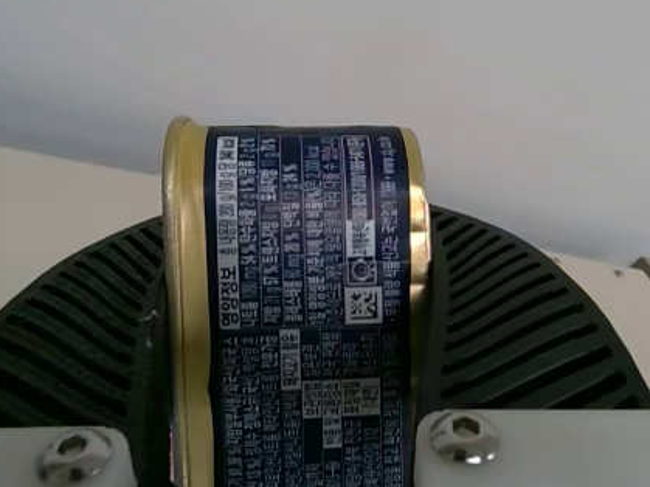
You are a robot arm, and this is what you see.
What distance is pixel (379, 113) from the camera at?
563 millimeters
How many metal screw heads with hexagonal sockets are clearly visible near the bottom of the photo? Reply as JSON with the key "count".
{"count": 2}
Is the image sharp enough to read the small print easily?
No, the image is a bit soft and grainy, so much of the small print is hard to read.
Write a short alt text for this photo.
A dark blue can with gold rims and Korean text lies on its side between black ribbed gripper fingers.
